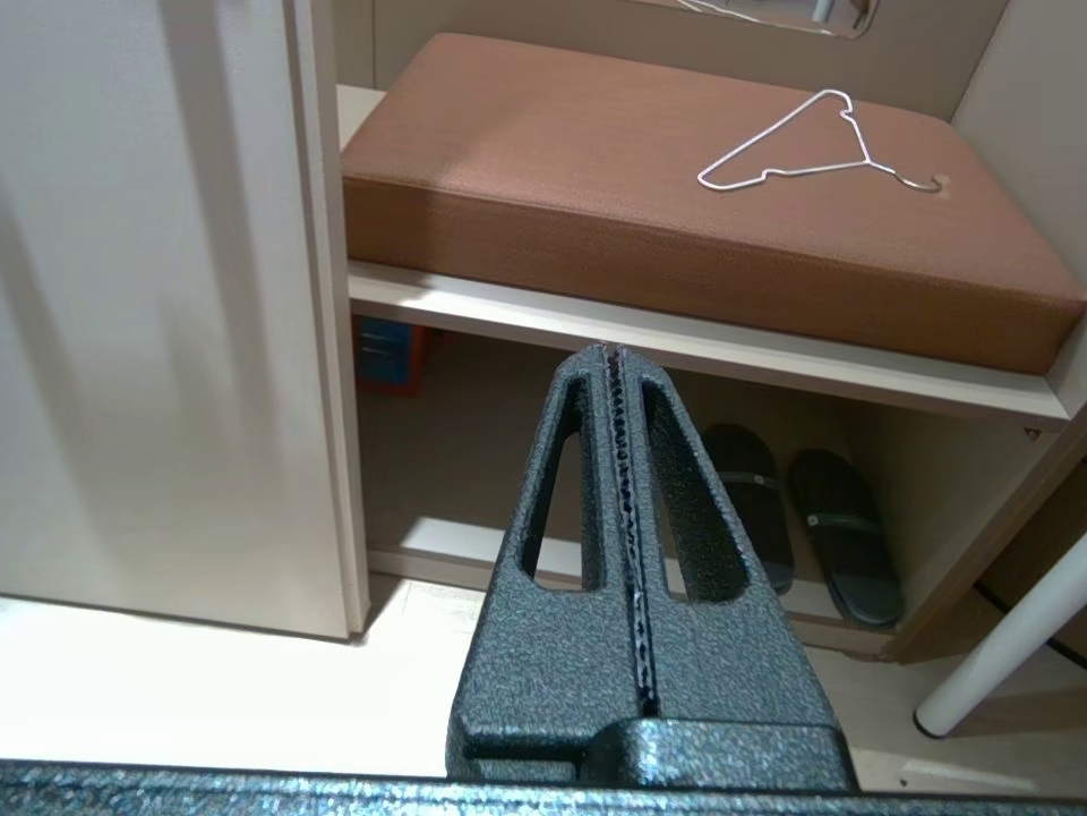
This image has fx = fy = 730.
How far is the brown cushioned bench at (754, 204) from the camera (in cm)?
67.6
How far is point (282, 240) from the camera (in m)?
0.515
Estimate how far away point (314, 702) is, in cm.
81.2
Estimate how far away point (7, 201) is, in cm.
50.9
